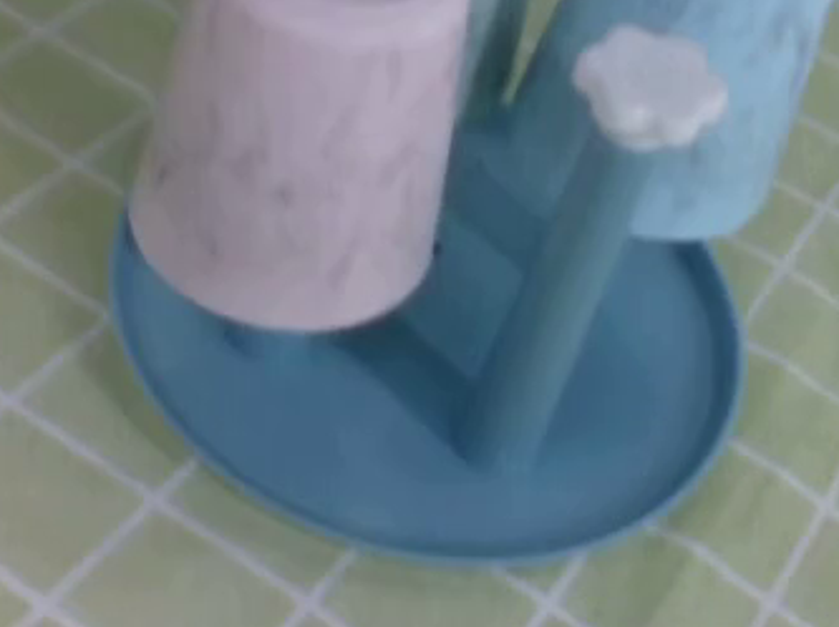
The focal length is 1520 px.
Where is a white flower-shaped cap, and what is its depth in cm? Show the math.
Location: (648, 89)
Edges: (610, 30), (689, 144)
Span in the image = sqrt((689 - 610)**2 + (144 - 30)**2) = 139 px
Actual span ~ 3.1 cm
Distance = focal length * actual span / span in the image = 1520 * 3.1 / 139 = 33.9 cm
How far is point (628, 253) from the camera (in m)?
0.486
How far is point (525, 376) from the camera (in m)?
0.387
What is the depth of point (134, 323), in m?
0.419
